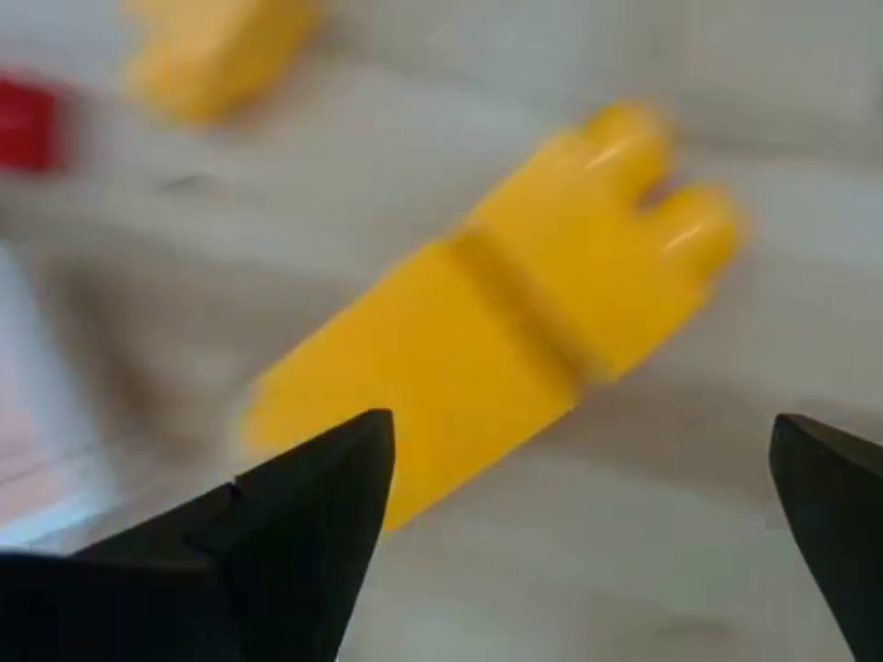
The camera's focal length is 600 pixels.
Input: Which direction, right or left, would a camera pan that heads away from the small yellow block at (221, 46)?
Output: right
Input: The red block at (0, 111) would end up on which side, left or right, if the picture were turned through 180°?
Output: right
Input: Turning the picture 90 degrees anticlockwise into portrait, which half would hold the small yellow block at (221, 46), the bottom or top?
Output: bottom
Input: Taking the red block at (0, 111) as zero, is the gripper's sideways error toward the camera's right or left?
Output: right
